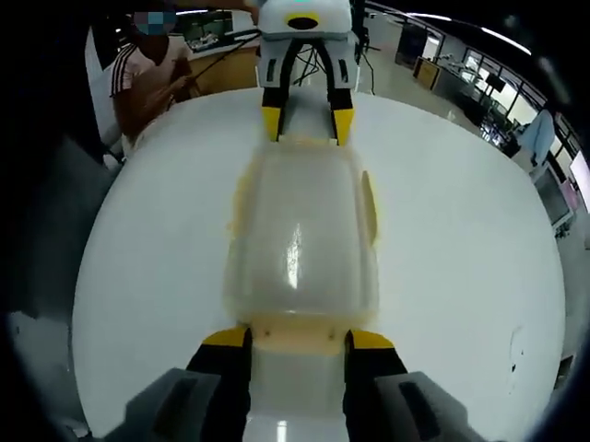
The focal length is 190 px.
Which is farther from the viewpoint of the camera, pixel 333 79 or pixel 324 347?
pixel 333 79

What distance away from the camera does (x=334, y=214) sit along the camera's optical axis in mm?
151

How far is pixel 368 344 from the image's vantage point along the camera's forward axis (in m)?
0.083

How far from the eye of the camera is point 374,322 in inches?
4.88

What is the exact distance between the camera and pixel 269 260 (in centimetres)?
13.4

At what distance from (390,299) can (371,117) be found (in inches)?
10.63

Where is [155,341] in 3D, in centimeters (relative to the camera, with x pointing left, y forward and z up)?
(11.9, 11.3, -8.9)

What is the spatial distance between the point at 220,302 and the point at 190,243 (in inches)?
2.38

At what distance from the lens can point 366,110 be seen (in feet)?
0.855

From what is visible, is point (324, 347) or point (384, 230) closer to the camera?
point (324, 347)

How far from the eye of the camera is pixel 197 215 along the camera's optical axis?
6.54 inches

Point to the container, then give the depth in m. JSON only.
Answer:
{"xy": [300, 244], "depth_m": 0.139}

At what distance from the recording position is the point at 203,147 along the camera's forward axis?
0.213 meters

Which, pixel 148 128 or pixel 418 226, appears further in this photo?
pixel 148 128

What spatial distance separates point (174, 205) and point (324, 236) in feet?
0.504

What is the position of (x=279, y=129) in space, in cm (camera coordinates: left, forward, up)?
(1.8, 18.8, 11.6)

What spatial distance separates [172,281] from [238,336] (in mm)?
90

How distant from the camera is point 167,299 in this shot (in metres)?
0.131
